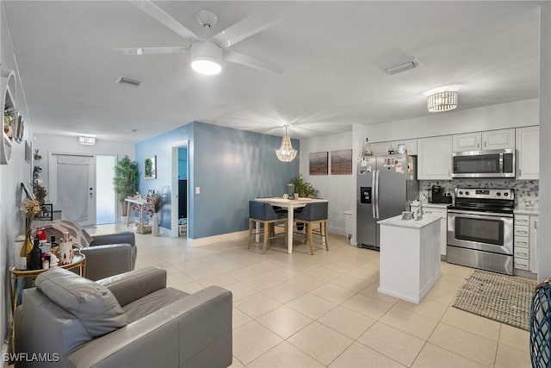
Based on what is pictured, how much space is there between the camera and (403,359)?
6.12ft

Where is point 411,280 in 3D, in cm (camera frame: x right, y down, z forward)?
(148, 105, 277)

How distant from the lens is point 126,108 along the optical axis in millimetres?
4070

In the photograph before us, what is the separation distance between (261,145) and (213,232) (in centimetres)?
235

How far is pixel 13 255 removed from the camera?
7.48 ft

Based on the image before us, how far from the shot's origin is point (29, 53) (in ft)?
7.56

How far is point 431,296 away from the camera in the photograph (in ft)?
9.42

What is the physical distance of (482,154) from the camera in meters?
3.88

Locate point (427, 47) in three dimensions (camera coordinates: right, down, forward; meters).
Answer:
(1.34, -1.20, 2.24)

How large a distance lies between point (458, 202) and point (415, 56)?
2975 mm

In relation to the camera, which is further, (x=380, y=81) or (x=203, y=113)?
(x=203, y=113)

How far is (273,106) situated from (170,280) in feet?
9.45

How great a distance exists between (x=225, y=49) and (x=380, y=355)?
2635mm

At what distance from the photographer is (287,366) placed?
1.79m

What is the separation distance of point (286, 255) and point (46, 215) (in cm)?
426

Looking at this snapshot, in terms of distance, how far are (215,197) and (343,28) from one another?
4090 mm

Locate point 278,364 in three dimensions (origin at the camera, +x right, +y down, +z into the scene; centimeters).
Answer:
(2, 129, 182)

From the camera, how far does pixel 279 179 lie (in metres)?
6.64

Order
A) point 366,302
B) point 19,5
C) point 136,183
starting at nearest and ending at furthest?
1. point 19,5
2. point 366,302
3. point 136,183

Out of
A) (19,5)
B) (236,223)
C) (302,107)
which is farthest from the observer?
(236,223)

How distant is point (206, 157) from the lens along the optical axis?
16.9 ft

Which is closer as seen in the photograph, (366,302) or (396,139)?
(366,302)

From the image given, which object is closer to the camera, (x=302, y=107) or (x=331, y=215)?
(x=302, y=107)
